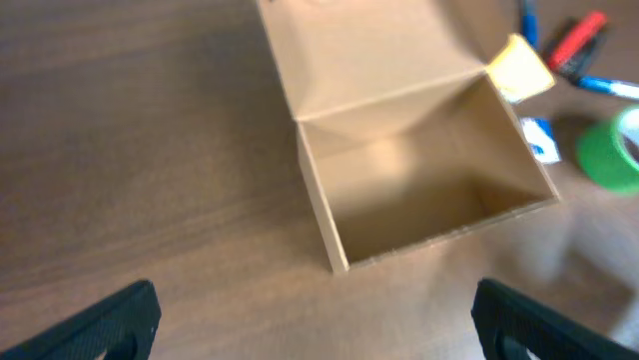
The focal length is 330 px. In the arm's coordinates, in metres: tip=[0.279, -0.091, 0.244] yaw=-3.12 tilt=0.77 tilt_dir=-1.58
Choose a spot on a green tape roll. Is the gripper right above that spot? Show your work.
Green tape roll: pixel (609, 143)
Where the gripper would land: (313, 287)
Offset right in the picture ~ 0.325 m
Offset up in the picture ~ 0.152 m
Picture right, in the arm's axes = (cos(yaw), sin(yaw)) = (cos(-3.12), sin(-3.12)) = (-1.000, -0.022)
Picture up, in the arm's axes = (-sin(yaw), cos(yaw)) = (0.022, -1.000)
Move = offset right * picture right + offset up * picture up = 0.325 * (-1.000, -0.022) + 0.152 * (0.022, -1.000) = (-0.322, -0.159) m
Goal = tip + move = (0.279, -0.091) + (-0.322, -0.159) = (-0.043, -0.250) m
Length of the move = sqrt((-0.322)**2 + (-0.159)**2) = 0.359 m
Lined up (within 0.02 m)? 0.359 >= 0.02, so no
